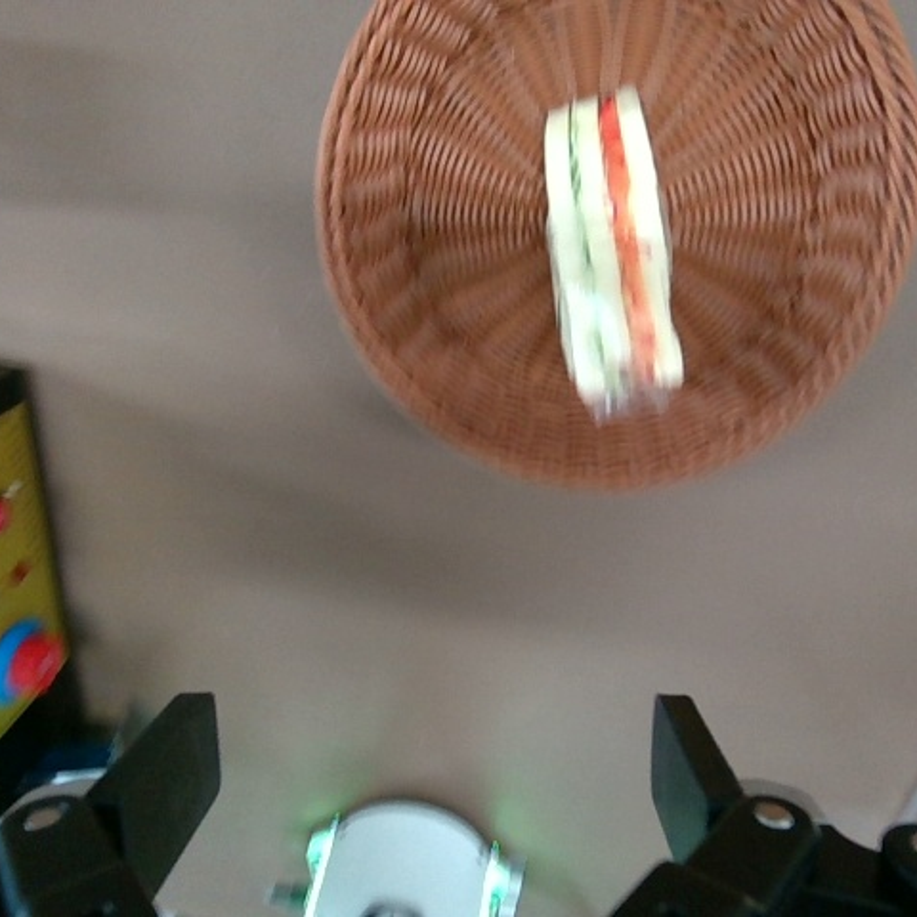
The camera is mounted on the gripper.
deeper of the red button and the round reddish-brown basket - The red button
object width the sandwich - 54 mm
